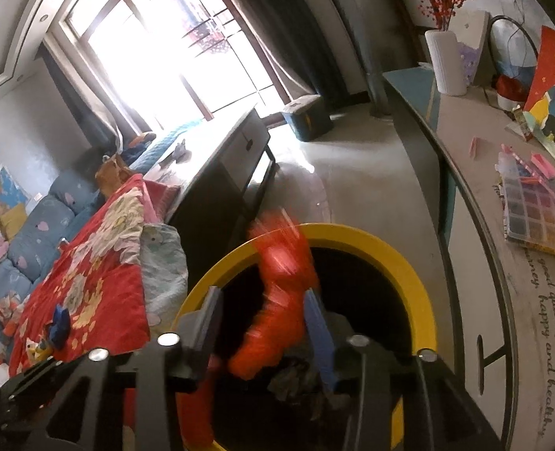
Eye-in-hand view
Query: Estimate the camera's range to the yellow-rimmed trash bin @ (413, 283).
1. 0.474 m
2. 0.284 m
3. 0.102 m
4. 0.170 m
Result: 4.
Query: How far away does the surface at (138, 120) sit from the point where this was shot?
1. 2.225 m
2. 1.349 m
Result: 1.
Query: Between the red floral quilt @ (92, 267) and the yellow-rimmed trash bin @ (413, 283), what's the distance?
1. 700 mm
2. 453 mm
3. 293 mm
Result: 2.
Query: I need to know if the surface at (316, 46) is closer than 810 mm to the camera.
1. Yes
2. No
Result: 2.
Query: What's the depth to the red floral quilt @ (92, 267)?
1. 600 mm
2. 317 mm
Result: 2.
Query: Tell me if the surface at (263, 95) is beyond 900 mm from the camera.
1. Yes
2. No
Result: 1.
